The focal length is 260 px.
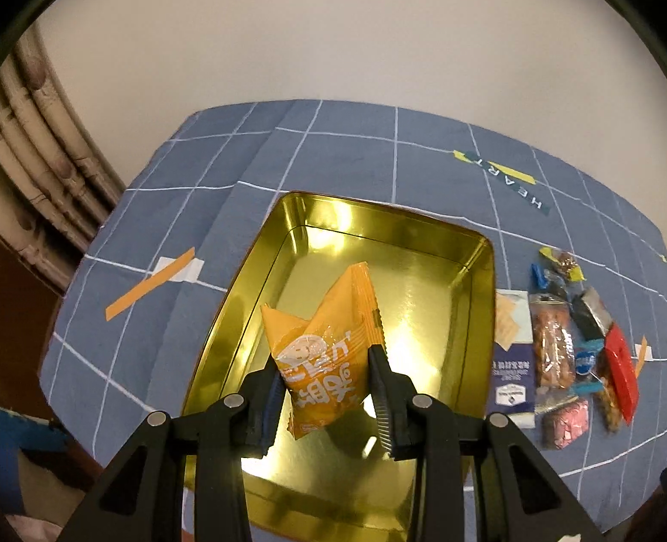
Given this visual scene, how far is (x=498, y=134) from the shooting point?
348 mm

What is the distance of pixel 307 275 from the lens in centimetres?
22.8

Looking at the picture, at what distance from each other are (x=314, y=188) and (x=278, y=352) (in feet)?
0.726

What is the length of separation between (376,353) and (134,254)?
0.993 ft

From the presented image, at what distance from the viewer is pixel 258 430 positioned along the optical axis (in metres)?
0.065

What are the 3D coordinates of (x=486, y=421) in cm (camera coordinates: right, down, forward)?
(4.8, 4.6, 6.1)

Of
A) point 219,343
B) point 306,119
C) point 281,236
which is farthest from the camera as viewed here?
point 306,119

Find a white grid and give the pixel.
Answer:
[351,164]

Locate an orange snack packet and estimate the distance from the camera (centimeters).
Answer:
(325, 348), 10.3 centimeters

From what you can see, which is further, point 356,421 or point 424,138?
point 424,138

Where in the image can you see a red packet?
[621, 369]

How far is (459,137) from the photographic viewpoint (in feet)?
1.097

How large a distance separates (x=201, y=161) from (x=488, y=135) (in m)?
0.456

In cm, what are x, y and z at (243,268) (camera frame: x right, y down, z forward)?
(-6.3, -0.2, 17.9)

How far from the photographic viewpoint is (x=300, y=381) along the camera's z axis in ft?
0.324

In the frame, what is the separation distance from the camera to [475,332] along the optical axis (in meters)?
0.175

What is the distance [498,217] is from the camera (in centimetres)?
25.6

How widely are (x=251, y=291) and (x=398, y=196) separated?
0.594 feet

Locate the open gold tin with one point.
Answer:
(480,267)

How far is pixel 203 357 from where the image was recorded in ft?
0.489

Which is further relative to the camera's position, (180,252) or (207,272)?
(180,252)
